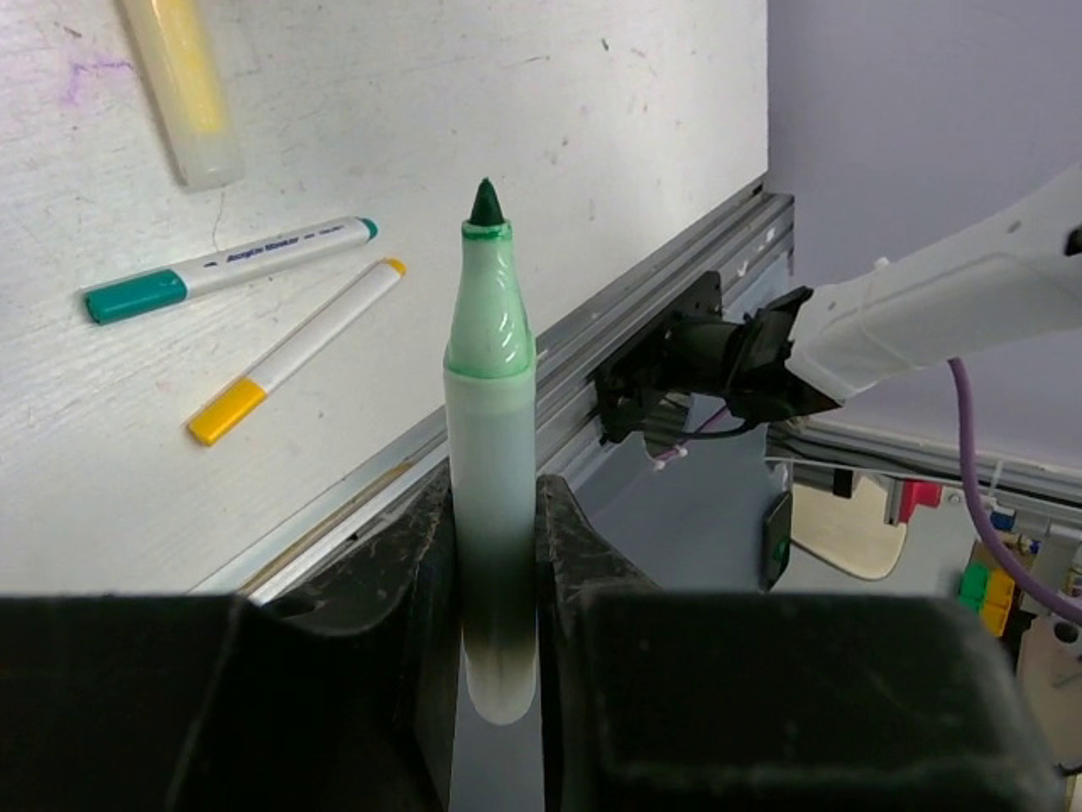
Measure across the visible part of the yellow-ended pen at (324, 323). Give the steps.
True size: about 12.0 cm
Endpoints: (197, 437), (396, 261)
Size in the image = sqrt((396 - 197)^2 + (437 - 261)^2) = 266 px
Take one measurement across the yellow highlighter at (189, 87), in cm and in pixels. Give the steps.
True size: about 2.2 cm
Endpoints: (156, 98), (218, 78)
Size in the image = sqrt((218 - 156)^2 + (98 - 78)^2) = 65 px
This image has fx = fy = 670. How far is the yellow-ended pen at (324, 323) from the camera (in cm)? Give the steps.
Depth = focal length * true size / size in the image = 670 * 12.0 / 266 = 30.2 cm
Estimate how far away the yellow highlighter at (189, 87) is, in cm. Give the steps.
Depth = focal length * true size / size in the image = 670 * 2.2 / 65 = 22.7 cm
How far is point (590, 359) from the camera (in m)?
0.490
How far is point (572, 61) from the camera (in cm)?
40.2
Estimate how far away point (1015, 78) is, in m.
0.559
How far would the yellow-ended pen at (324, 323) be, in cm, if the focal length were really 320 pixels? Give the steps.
Depth = focal length * true size / size in the image = 320 * 12.0 / 266 = 14.4 cm
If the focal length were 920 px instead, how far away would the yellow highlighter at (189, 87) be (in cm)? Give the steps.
Depth = focal length * true size / size in the image = 920 * 2.2 / 65 = 31.1 cm
